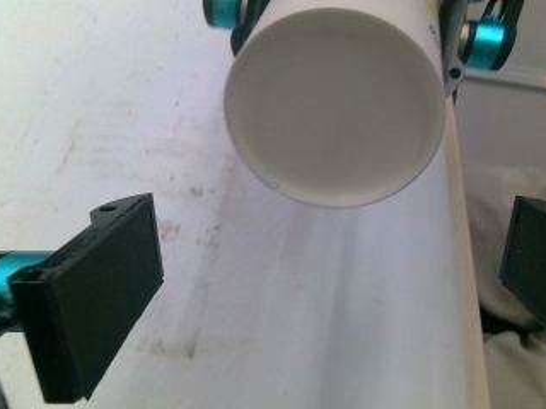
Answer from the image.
Relative to the camera, the spot at [529, 126] sits at a depth of 100.8 cm.
The spot at [488, 208] and the spot at [174, 239] sit about 30.3 cm from each other.
Straight-line distance, the spot at [480, 295] to the spot at [418, 372]: 22.7 cm.
The z-distance from the camera to the spot at [16, 26] is 34.4 cm.
From where the picture was taken, the spot at [174, 239] is about 22.8 cm away.
Out of the spot at [418, 372] and the spot at [480, 295], the one further from the camera is the spot at [480, 295].
Measured in 3D, the distance from the spot at [529, 126] to the spot at [492, 357] is 93.7 cm.
Measured from the camera, the spot at [488, 208] is 35.6 cm away.
